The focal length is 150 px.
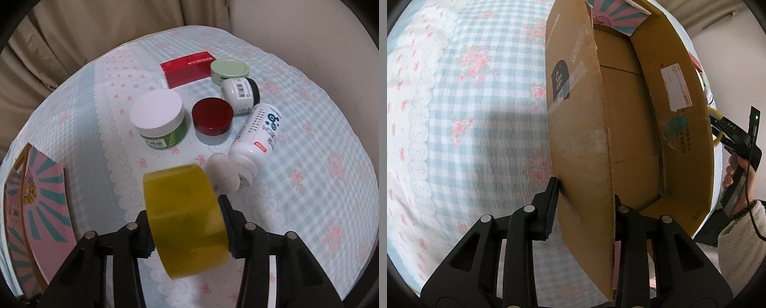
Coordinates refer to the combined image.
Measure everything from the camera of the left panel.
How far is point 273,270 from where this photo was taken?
4.48 inches

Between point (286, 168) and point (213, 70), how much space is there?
0.609ft

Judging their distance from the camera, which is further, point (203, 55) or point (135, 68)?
point (135, 68)

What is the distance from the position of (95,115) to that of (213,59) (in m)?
0.261

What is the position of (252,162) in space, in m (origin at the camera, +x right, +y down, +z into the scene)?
(0.066, 0.002, 0.143)

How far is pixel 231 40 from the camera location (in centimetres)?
33.5

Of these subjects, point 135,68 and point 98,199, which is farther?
point 135,68

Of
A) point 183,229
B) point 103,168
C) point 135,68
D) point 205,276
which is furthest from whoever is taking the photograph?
point 135,68

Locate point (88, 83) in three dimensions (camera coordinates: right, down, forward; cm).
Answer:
(-30.7, -23.7, 31.2)

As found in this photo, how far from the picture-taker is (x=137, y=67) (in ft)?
0.978

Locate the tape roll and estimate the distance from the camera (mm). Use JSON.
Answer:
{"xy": [185, 220], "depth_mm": 71}

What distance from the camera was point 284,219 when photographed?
0.138 meters

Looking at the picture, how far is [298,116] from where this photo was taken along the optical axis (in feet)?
0.627

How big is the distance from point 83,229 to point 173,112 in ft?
0.707

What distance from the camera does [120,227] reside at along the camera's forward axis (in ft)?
0.529

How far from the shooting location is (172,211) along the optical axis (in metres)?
0.073

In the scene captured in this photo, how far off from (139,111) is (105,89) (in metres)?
0.212

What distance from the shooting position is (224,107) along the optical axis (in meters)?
0.169
